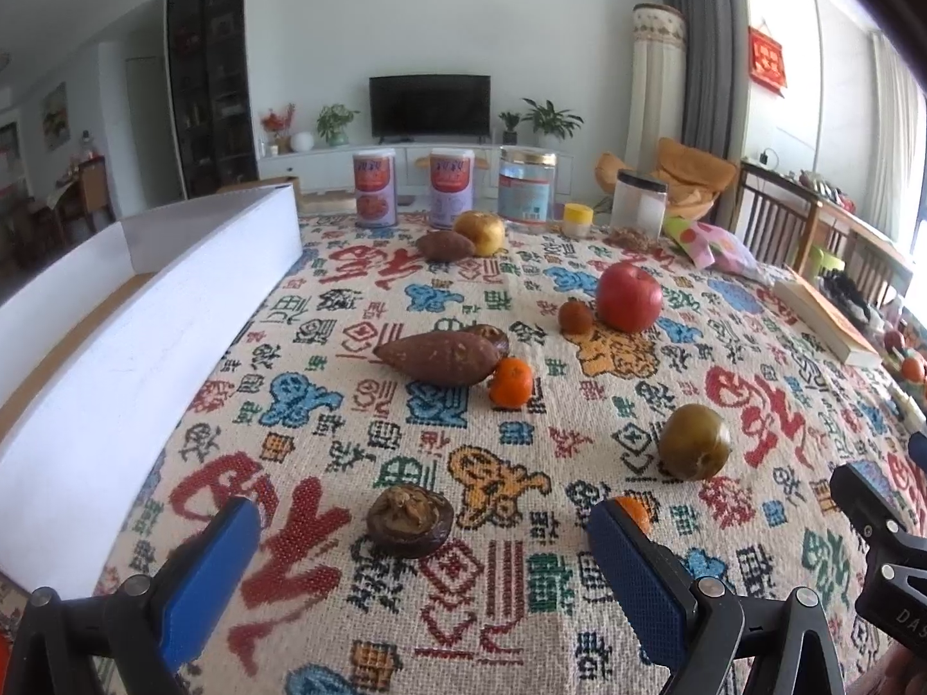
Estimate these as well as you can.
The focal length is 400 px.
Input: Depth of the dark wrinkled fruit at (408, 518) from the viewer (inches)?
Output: From where the picture was taken, the dark wrinkled fruit at (408, 518) is about 6.8 in away.
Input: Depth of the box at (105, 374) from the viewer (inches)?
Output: From where the picture was taken, the box at (105, 374) is about 6.7 in away.
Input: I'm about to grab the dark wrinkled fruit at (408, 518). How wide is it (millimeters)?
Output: Measured across, the dark wrinkled fruit at (408, 518) comes to 39 mm.
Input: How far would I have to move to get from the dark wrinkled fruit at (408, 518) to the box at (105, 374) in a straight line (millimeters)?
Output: The vector from the dark wrinkled fruit at (408, 518) to the box at (105, 374) has a length of 184 mm.
